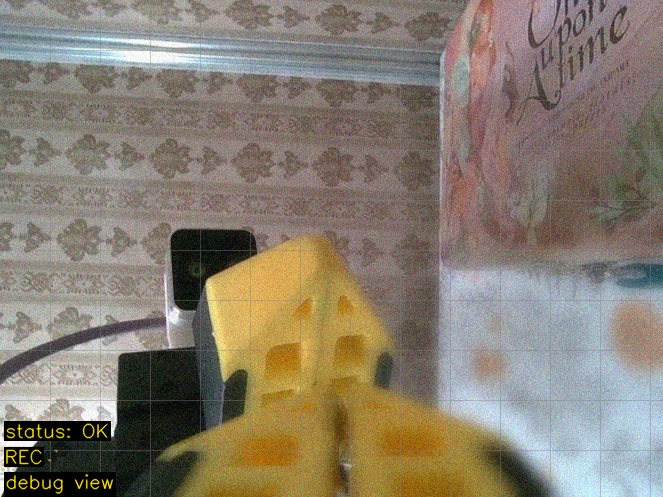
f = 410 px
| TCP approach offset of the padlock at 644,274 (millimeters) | 80 |
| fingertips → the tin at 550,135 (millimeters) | 145 |
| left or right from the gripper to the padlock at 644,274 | right |
